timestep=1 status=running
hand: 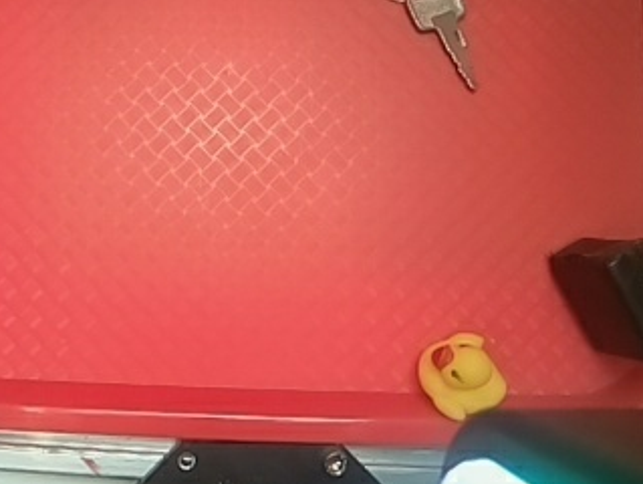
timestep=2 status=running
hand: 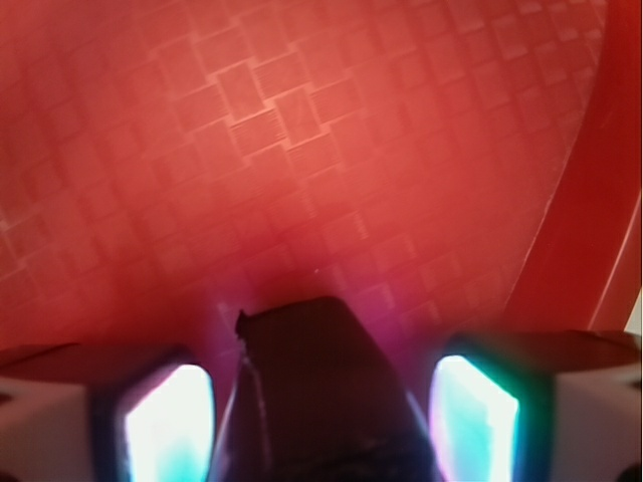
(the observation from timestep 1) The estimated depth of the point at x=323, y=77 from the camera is 300 mm.
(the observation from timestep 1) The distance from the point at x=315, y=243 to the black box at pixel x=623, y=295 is 119 mm.
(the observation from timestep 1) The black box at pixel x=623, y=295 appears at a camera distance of 273 mm.
